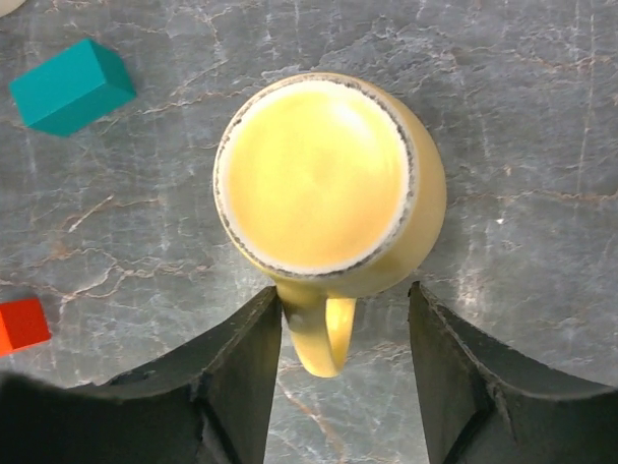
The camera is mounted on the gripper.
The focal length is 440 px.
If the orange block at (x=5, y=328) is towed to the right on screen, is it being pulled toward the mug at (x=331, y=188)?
yes
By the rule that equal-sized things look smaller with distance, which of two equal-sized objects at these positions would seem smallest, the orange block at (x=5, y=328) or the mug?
the orange block
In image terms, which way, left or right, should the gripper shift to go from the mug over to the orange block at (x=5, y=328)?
left
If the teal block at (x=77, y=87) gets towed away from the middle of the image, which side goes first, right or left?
left
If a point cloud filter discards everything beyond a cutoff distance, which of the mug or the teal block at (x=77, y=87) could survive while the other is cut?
the mug
